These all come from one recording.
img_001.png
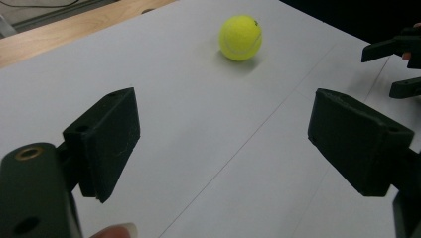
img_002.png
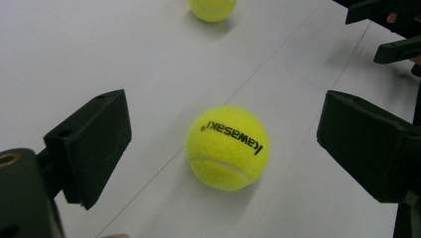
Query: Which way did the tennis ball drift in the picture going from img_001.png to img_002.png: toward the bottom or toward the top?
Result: toward the bottom
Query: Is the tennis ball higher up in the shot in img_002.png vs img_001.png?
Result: no
